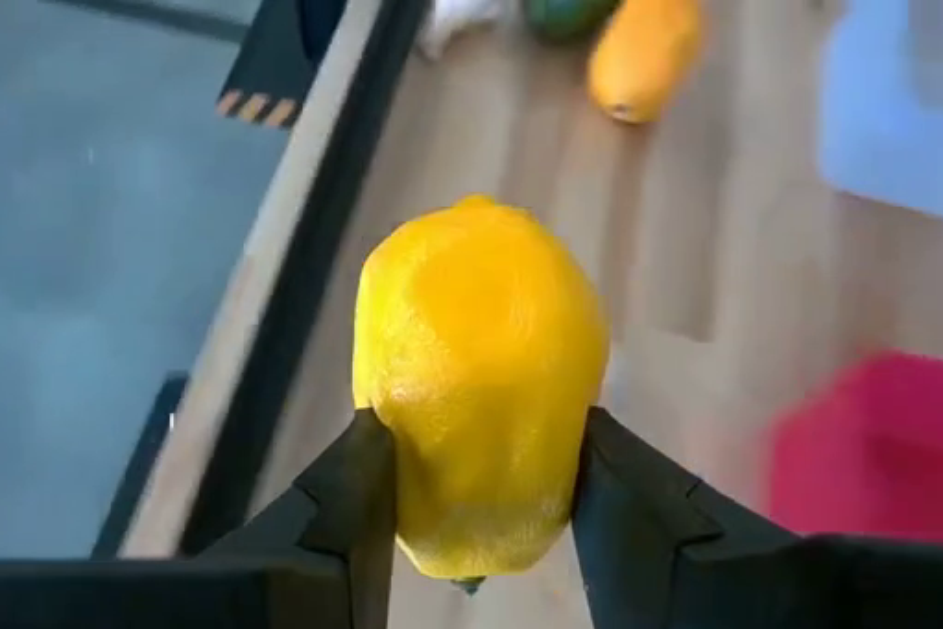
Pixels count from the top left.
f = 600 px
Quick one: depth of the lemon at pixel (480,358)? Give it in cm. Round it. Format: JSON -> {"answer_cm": 9}
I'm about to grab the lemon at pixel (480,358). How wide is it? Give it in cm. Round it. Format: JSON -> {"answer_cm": 4}
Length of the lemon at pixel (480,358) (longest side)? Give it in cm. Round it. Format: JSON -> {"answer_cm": 7}
